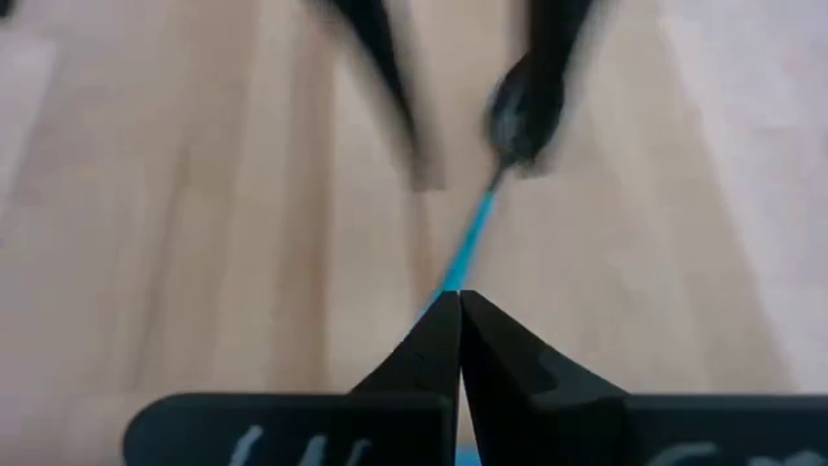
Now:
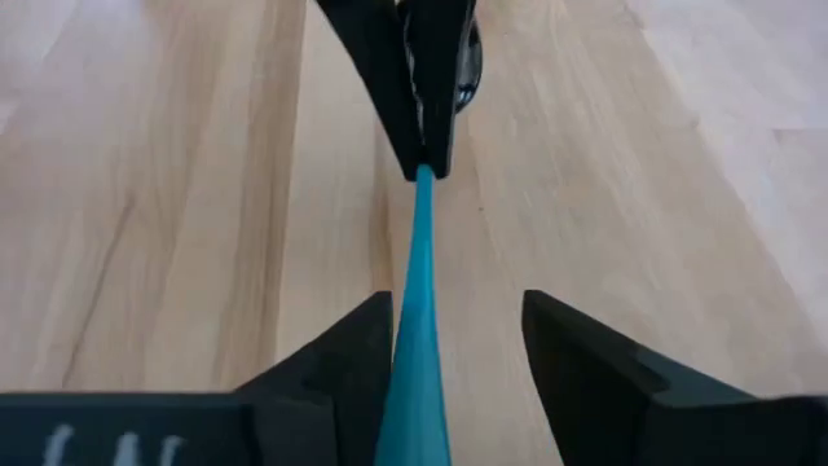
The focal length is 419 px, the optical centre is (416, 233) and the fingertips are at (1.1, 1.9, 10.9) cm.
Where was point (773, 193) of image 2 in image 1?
[752, 190]
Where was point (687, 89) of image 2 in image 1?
[692, 82]
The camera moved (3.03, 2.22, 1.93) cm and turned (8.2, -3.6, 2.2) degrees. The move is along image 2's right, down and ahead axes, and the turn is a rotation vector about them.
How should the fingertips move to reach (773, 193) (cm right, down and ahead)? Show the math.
In image 1: (752, 190)
Lens distortion: small
Without the rotation = (752, 190) rotated by (-8.2, 3.6, -2.2) degrees = (794, 235)
Parallax in y = 235 - 193 = 42 px
Pixels from centre = 235 - 233 = 2 px
Depth = (focal length × move down - pixels from centre × move ahead) / parallax = (419 × 2.22 - 2 × 1.93) / 42 = (930.18 - 3.86) / 42 = 926.32 / 42 = 22.1 cm
Right of the camera ≈ 19.1 cm
Down from the camera ≈ -2.1 cm
From the fingertips = (right, down, depth) - fingertips = (19.1, -2.1, 22.1) - (1.1, 1.9, 10.9) = (18.0, -4.0, 11.2) cm
Would closing now pinch that exact spot? no
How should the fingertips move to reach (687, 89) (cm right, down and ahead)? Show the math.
In image 1: (692, 82)
Lens distortion: small
Without the rotation = (692, 82) rotated by (-8.2, 3.6, -2.2) degrees = (713, 131)
Parallax in y = 131 - 89 = 42 px
Pixels from centre = 131 - 233 = -102 px
Depth = (focal length × move down - pixels from centre × move ahead) / parallax = (419 × 2.22 - (-102) × 1.93) / 42 = (930.18 - (-196.86)) / 42 = 1127.04 / 42 = 26.8 cm
Right of the camera ≈ 17.5 cm
Down from the camera ≈ -9.3 cm
From the fingertips = (right, down, depth) - fingertips = (17.5, -9.3, 26.8) - (1.1, 1.9, 10.9) = (16.4, -11.2, 15.9) cm
Would closing now pinch that exact spot? no
